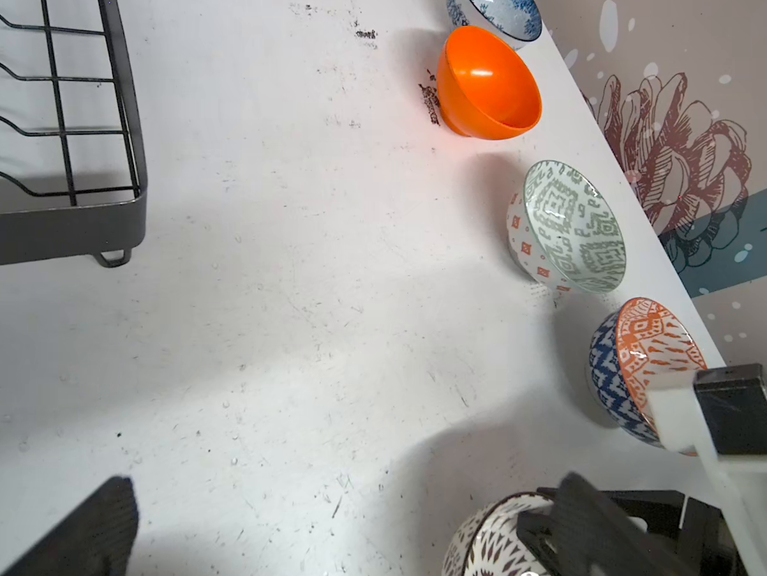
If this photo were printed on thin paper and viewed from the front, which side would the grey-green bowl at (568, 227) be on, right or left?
Right
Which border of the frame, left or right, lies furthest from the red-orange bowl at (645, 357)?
Left
